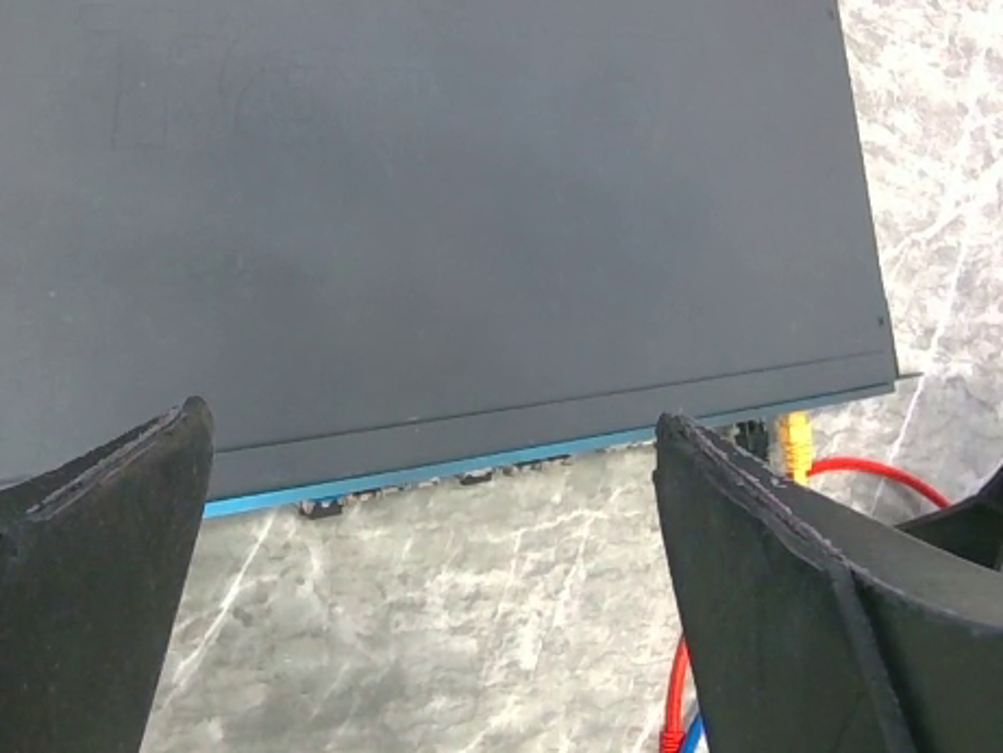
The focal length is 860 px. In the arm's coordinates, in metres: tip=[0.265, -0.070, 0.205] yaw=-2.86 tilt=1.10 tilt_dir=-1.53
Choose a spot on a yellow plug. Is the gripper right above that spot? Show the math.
Yellow plug: pixel (795, 429)
Where the gripper would land: (253, 444)
Error right in the image ≈ 0.253 m
Error up in the image ≈ 0.012 m
Image right, in the arm's axes = (cos(yaw), sin(yaw)) = (cos(-2.86), sin(-2.86)) = (-0.961, -0.278)
Image up, in the arm's axes = (-sin(yaw), cos(yaw)) = (0.278, -0.961)
Move = error right × image right + error up × image up = 0.253 × (-0.961, -0.278) + 0.012 × (0.278, -0.961) = (-0.240, -0.082) m
New position = tip + move = (0.265, -0.070) + (-0.240, -0.082) = (0.025, -0.152) m
Length of the move = √((-0.240)² + (-0.082)²) = 0.254 m
Lined up (within 0.02 m)? 0.254 ≥ 0.02, so no
